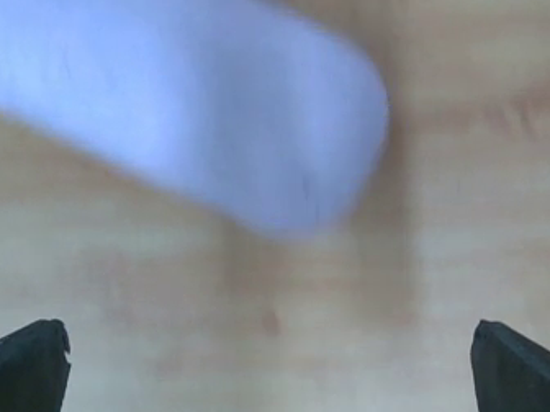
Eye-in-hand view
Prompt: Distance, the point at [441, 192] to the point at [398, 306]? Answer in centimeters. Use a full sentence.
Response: As the crow flies, the point at [441, 192] to the point at [398, 306] is 4.1 centimeters.

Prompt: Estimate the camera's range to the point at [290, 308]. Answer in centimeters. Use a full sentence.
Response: Relative to the camera, the point at [290, 308] sits at a depth of 23.5 centimeters.

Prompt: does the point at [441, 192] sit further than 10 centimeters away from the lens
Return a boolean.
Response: True

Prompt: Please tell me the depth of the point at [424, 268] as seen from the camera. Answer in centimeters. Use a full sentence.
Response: The point at [424, 268] has a depth from the camera of 23.4 centimeters.

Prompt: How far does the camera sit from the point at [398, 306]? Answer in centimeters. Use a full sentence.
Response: Seen from the camera, the point at [398, 306] lies at a depth of 23.5 centimeters.

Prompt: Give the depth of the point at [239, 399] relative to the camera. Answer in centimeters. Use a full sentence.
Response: Looking through the camera, the point at [239, 399] is about 23.8 centimeters away.

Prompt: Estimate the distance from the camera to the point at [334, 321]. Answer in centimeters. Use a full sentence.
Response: The depth of the point at [334, 321] is 23.6 centimeters.

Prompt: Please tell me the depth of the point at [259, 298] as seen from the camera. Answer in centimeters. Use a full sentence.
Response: In camera coordinates, the point at [259, 298] has a depth of 23.5 centimeters.

